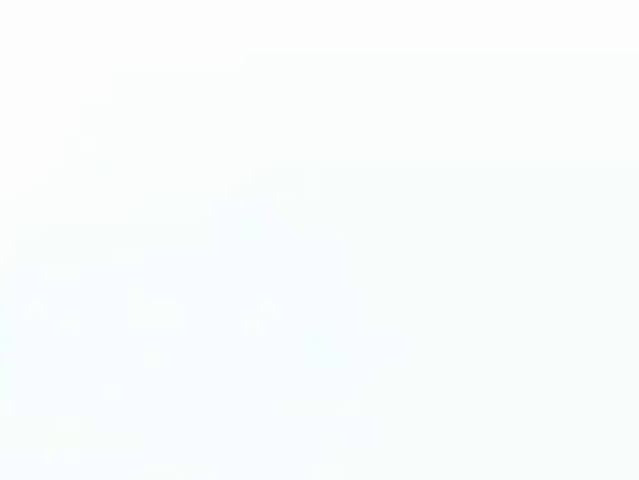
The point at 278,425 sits 27 in from the camera.
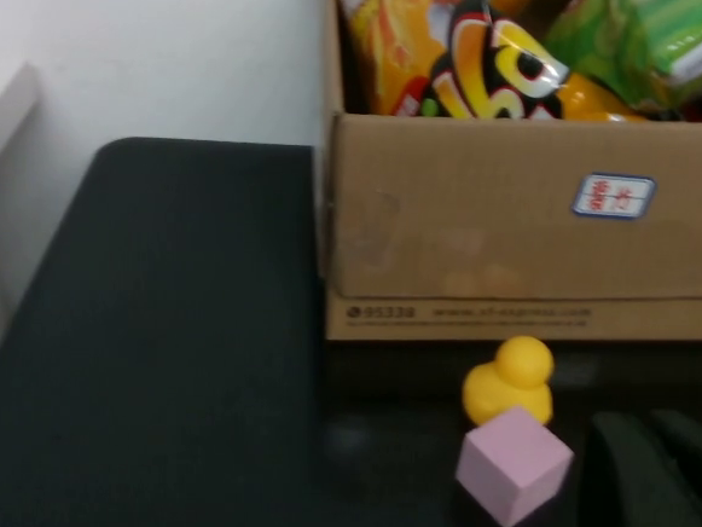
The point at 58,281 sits 19 in from the camera.
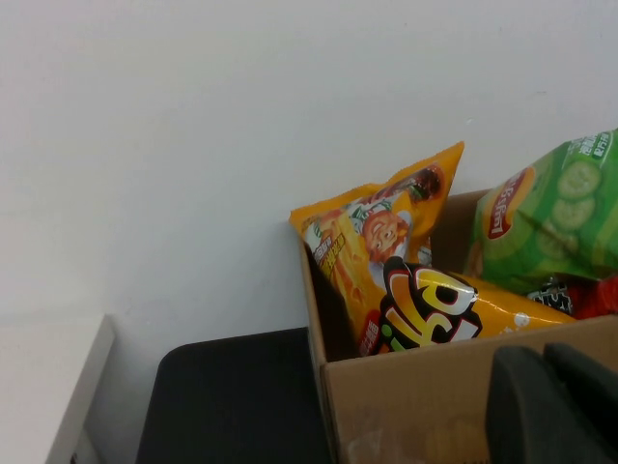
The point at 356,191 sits 22 in from the camera.
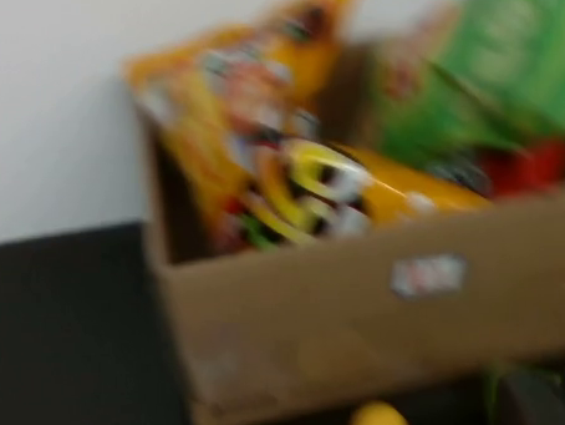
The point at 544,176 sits 17 in from the camera.
